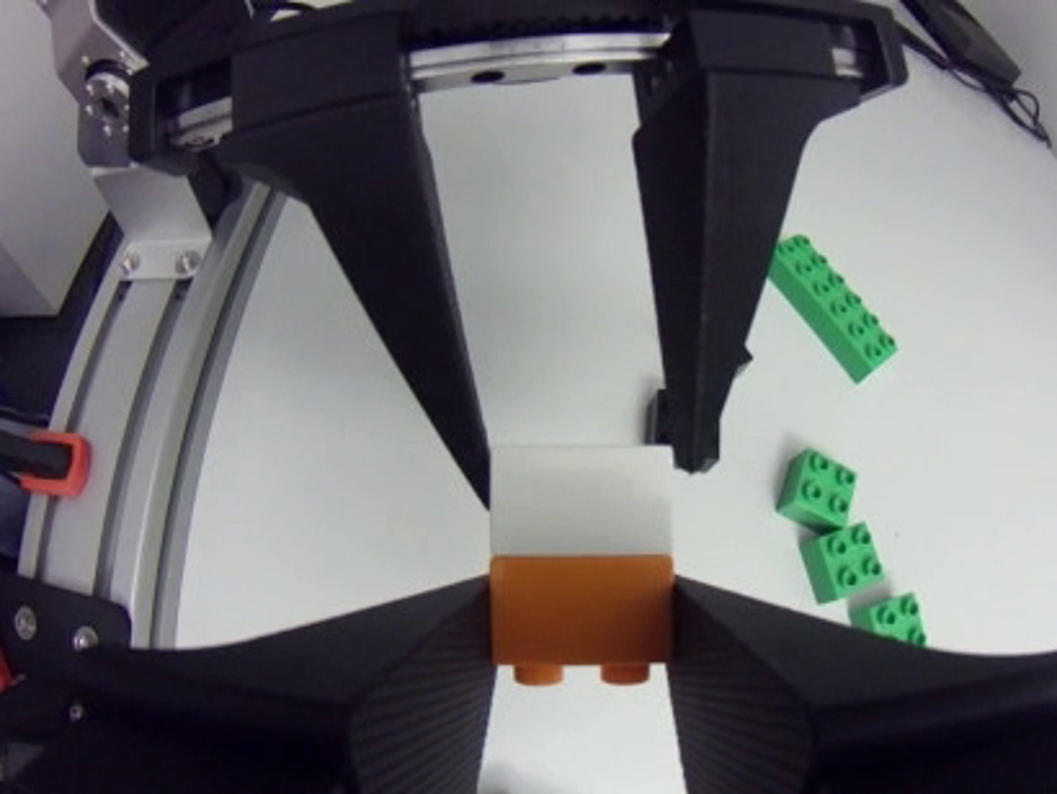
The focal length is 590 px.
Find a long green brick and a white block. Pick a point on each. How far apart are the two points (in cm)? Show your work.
Long green brick: pixel (828, 305), depth: about 31.7 cm
White block: pixel (581, 498), depth: about 9.9 cm
Gap across the image: about 16.4 cm
Depth gap = 31.7 - 9.9 = 21.8 cm
Total distance = sqrt(gap across the image^2 + depth gap^2) = sqrt(16.4^2 + 21.8^2) = 27.3 cm
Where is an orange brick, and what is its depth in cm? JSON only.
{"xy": [581, 607], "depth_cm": 9.6}
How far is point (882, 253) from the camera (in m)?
0.378
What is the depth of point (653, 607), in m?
0.097
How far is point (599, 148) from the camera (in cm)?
36.3
